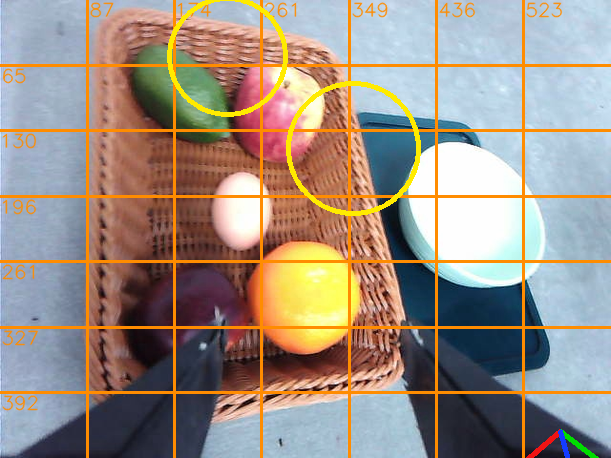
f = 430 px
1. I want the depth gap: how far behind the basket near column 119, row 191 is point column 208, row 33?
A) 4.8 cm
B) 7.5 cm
B) 7.5 cm
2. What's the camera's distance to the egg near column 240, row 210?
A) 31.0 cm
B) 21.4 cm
A) 31.0 cm
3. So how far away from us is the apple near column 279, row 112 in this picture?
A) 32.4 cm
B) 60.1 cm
A) 32.4 cm
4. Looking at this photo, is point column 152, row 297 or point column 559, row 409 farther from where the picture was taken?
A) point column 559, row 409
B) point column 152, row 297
A) point column 559, row 409
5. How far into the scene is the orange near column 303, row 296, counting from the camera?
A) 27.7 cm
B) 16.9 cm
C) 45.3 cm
A) 27.7 cm
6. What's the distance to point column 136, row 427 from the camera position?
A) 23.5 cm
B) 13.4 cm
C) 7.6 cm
C) 7.6 cm
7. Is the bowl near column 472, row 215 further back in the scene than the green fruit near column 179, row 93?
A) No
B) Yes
B) Yes
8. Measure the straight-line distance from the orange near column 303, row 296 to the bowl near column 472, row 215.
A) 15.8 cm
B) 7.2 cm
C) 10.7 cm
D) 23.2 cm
D) 23.2 cm
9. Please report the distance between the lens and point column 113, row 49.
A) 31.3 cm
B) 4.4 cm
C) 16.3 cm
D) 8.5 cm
A) 31.3 cm
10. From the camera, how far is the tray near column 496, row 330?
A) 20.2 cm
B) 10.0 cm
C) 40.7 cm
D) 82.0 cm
C) 40.7 cm
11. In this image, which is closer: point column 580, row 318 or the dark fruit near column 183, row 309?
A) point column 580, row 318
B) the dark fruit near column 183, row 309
B) the dark fruit near column 183, row 309
